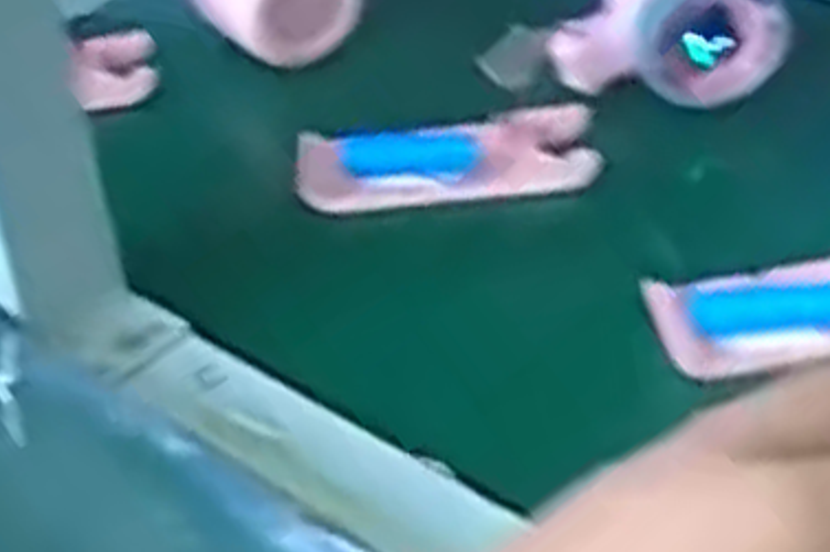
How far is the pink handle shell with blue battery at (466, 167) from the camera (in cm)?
62.9
